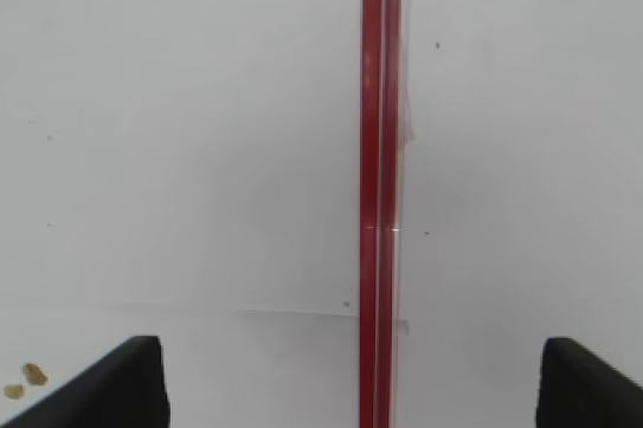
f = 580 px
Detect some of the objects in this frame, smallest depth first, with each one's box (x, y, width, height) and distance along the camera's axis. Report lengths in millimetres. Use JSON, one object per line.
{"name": "small brown crumb", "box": [21, 363, 28, 24], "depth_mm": 194}
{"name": "small brown crumb", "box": [4, 384, 21, 16], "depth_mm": 197}

